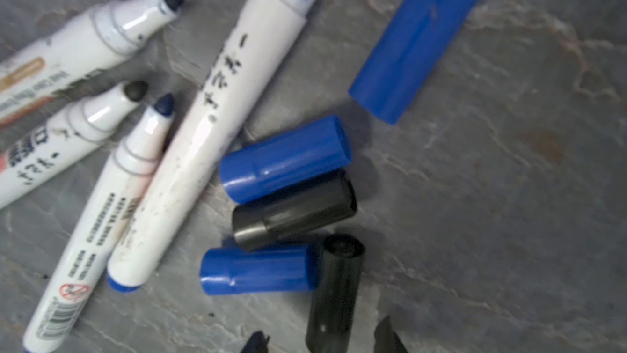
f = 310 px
Question: Sweeping your gaze down the frame from its upper edge, which would you notice first, the black pen cap at (315, 202) or the blue pen cap at (399, 66)?
Answer: The blue pen cap

Question: If a level laser beam moves downward across the image from its top, which of the black pen cap at (315, 202) or the blue pen cap at (399, 66) does it cross first?
Answer: The blue pen cap

